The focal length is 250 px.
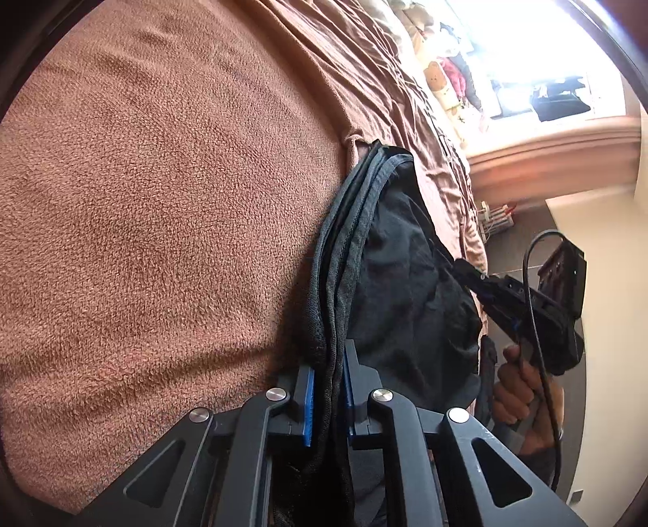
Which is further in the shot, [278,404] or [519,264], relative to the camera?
[519,264]

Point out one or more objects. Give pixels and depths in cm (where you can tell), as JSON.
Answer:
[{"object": "bright window", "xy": [527, 61]}, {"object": "rumpled brown fleece blanket", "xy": [162, 223], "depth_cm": 7.1}]

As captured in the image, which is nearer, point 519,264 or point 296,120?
point 296,120

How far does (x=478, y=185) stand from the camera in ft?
5.161

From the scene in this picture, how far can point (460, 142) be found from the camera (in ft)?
4.554

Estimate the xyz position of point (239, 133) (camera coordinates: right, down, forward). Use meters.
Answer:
(-0.043, -0.074, 0.104)

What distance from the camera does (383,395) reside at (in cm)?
7.6

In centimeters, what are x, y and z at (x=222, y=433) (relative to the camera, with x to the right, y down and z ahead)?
(-3.2, 4.6, 6.1)

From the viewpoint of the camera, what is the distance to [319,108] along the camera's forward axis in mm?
168

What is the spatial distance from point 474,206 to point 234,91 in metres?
1.047

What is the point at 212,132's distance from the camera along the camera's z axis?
0.298 ft

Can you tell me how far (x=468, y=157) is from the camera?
1374 mm

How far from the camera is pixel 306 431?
0.067 m

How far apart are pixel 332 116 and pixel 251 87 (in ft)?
0.260

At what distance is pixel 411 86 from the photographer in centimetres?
56.5

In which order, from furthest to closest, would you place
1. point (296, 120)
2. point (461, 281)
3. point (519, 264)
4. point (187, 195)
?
point (519, 264), point (461, 281), point (296, 120), point (187, 195)

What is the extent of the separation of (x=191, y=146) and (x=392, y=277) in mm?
142
